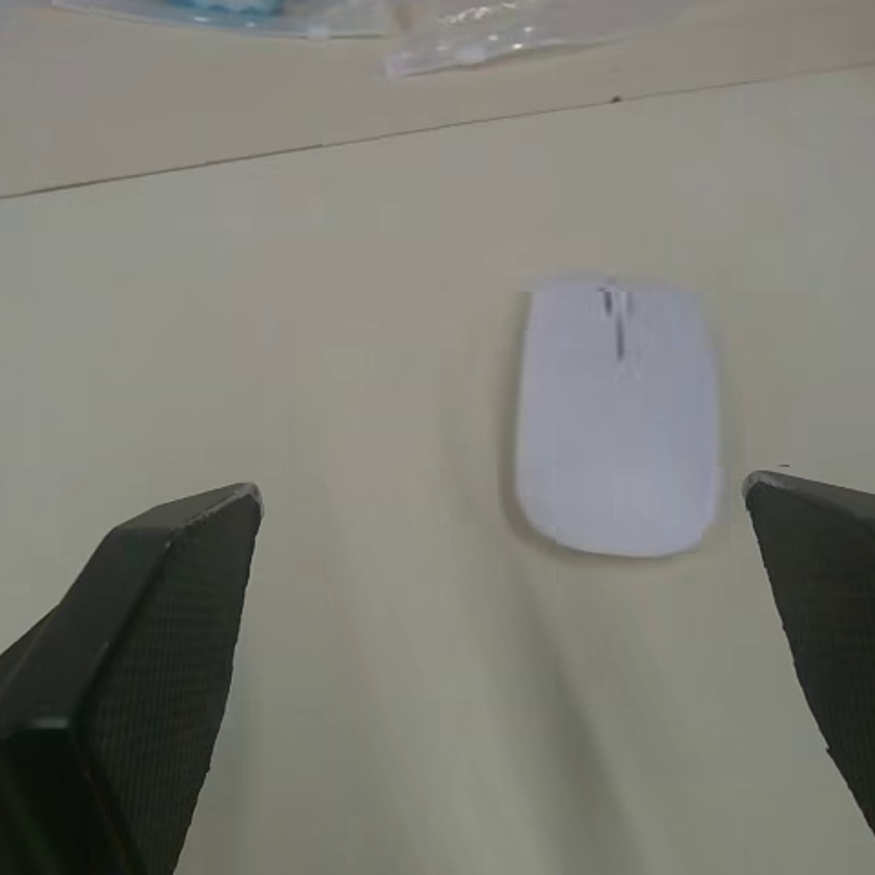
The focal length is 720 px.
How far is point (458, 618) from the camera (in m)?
0.17
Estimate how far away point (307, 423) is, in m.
0.21
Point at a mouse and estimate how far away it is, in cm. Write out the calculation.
Pixel: (617, 416)
Edge pixels: (516, 418), (719, 418)
Span in pixels = 719 - 516 = 203 px
Actual span ≈ 5.6 cm
Depth = focal length × actual span / span in pixels = 720 × 5.6 / 203 = 19.9 cm
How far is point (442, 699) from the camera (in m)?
0.16
